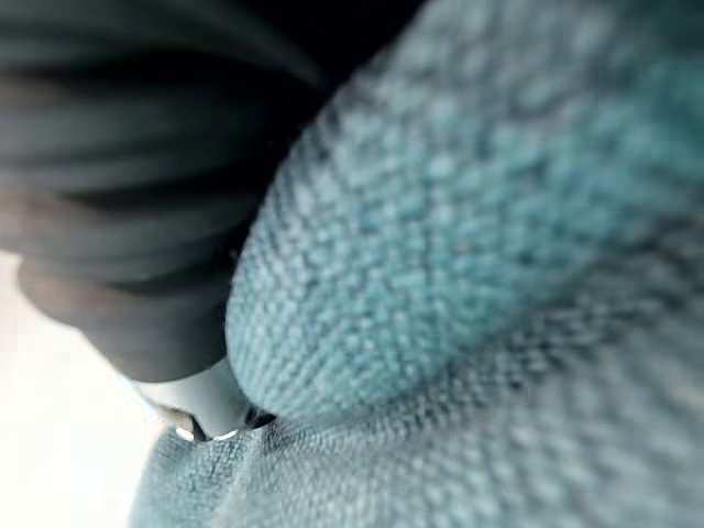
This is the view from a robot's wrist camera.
How far away does the spot at (559, 369) sit from the point where this was shot?
roughly 0.037 metres
What's the camera's distance to the spot at (427, 187)?
roughly 0.037 metres
Estimate depth: the spot at (114, 288).
roughly 0.054 metres
Does the spot at (674, 65) fall at a range of less than 0.014 metres from the camera? Yes or no?
no
how far away is the spot at (443, 370) from the camera in this shot
roughly 0.047 metres
Distance of the spot at (581, 463) from the lens?
roughly 0.032 metres
If you stretched a string from the spot at (427, 187) straight to the spot at (559, 369), how long would it be?
roughly 0.025 metres
How far away from the viewer does the spot at (78, 105) sit?
roughly 0.034 metres
